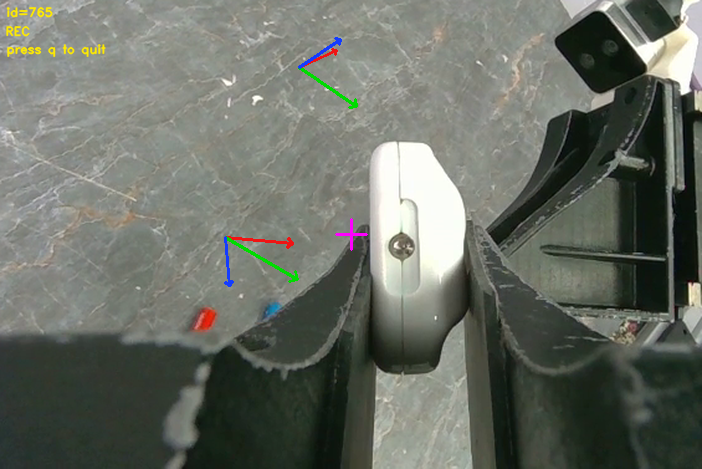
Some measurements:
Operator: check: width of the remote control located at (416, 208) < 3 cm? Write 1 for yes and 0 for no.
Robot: 1
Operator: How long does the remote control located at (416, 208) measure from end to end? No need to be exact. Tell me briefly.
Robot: My estimate is 5 cm.
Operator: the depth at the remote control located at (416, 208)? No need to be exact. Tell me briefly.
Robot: I'd estimate 11 cm.
